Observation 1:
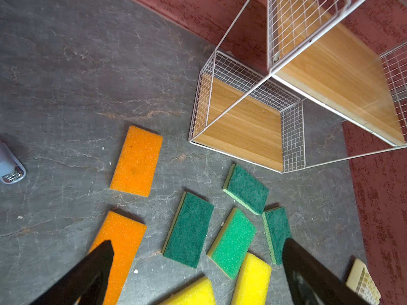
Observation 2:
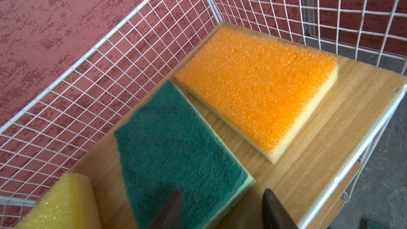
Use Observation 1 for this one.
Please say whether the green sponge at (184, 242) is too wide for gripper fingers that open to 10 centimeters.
no
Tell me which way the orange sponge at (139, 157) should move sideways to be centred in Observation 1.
right
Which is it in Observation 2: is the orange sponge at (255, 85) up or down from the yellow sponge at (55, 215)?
up
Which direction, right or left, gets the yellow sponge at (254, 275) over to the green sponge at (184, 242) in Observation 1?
left
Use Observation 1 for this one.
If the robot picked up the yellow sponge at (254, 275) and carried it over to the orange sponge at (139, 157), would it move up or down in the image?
up
